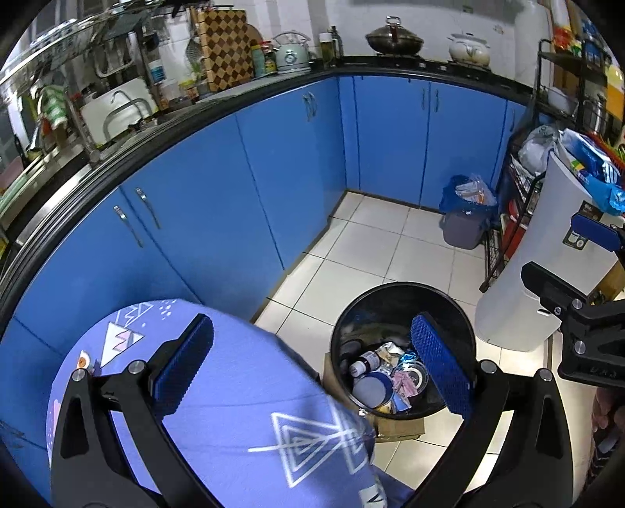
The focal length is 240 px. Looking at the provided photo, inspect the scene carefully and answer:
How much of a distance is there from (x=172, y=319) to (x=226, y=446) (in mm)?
198

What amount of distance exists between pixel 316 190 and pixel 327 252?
0.30 meters

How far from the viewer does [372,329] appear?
0.47 meters

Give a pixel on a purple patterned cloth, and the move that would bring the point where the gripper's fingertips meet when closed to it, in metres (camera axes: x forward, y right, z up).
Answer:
[234, 421], offset (0.070, -0.082, -0.146)

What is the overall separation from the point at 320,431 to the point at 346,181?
140.4 centimetres

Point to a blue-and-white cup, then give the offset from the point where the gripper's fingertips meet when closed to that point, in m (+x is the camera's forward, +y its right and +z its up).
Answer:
(372, 389), offset (0.280, 0.121, -0.235)

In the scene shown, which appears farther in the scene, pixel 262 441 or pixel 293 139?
pixel 293 139

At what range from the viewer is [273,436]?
0.19 meters

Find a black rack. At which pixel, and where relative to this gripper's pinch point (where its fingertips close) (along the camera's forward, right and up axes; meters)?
(512,218), offset (0.519, 0.734, 0.156)

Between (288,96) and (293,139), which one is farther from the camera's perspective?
(293,139)

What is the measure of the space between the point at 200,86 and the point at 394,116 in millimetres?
926

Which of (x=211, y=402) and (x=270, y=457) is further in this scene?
(x=211, y=402)

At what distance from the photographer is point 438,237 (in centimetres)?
114.7

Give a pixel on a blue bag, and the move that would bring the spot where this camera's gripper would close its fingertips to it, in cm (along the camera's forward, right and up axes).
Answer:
[457,201], offset (79.7, 65.5, 26.1)

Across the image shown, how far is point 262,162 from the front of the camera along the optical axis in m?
0.73

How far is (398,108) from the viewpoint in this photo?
3.117 feet

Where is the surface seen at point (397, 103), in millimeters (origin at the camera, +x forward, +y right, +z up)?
(935, 409, 703)

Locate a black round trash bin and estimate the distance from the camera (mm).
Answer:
(402, 296), 391 mm

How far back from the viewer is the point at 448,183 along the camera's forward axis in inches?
42.76

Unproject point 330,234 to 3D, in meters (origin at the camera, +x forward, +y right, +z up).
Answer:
(1.267, 0.098, 0.093)

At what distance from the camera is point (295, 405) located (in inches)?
8.34

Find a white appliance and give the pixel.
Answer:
(545, 262)

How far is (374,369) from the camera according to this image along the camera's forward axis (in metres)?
0.46
